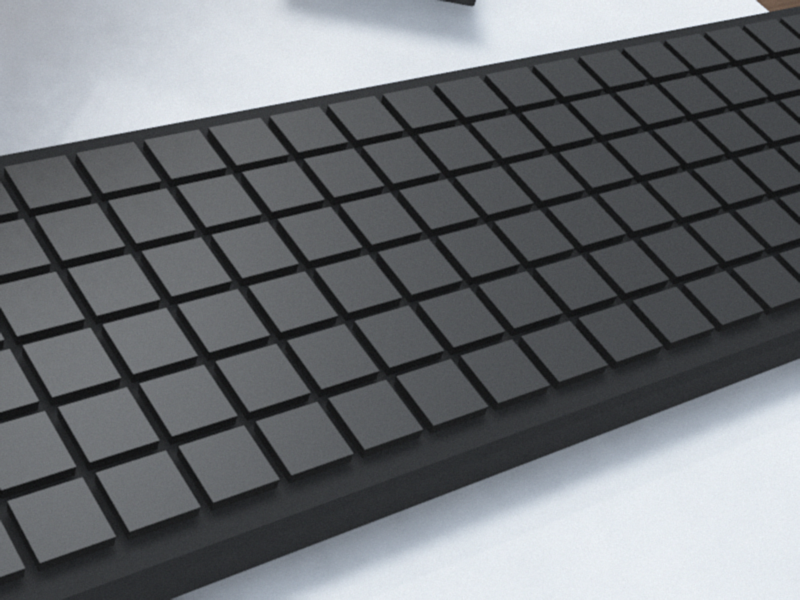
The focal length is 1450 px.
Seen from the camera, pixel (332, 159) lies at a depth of 15.4 inches.
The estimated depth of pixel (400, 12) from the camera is 19.0 inches.
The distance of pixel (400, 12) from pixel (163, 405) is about 8.4 inches.
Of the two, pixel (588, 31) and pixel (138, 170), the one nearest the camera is pixel (138, 170).
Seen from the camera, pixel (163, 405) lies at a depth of 12.4 inches.
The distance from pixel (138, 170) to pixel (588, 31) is 7.8 inches.
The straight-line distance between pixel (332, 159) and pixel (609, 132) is 3.6 inches.
